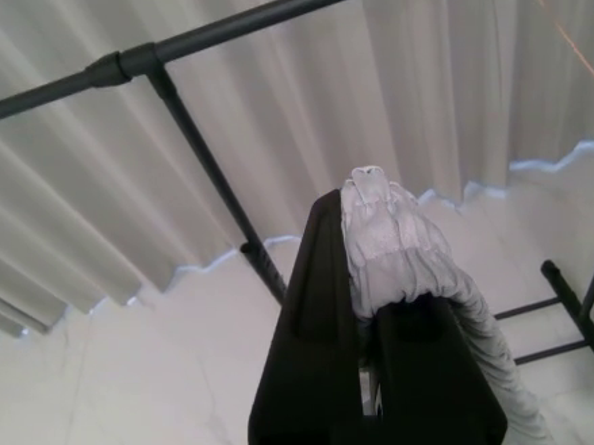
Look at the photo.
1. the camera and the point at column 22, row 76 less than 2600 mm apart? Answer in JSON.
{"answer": true}
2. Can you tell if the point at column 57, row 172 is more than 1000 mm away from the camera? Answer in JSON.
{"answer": true}
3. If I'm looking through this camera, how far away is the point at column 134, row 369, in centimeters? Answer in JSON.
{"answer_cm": 158.0}
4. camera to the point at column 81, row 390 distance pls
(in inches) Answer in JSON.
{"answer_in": 62.8}
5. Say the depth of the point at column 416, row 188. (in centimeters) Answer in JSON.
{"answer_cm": 158.2}
